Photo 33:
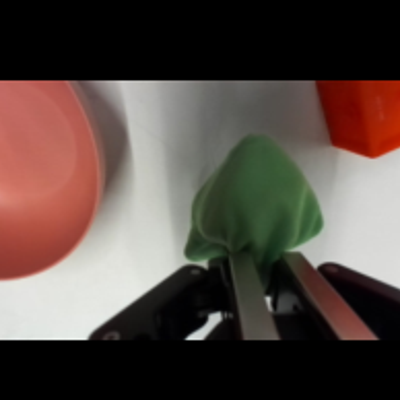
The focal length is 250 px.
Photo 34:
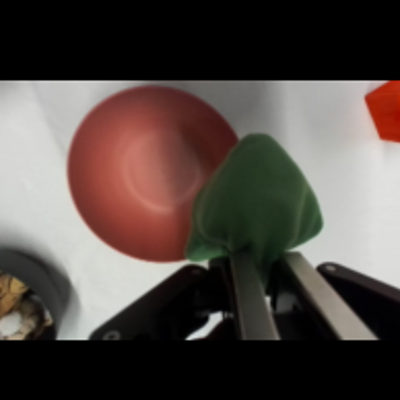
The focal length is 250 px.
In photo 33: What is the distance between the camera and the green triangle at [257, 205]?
Approximately 4.9 inches
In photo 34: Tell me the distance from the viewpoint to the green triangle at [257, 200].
Approximately 5.0 inches
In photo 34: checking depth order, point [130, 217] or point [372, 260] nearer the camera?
Point [130, 217]
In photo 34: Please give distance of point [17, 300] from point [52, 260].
Approximately 2.4 inches
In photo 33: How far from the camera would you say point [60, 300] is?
Approximately 9.7 inches
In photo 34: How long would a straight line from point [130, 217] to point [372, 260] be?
Approximately 13.0 inches
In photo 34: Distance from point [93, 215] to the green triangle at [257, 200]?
Approximately 7.7 inches
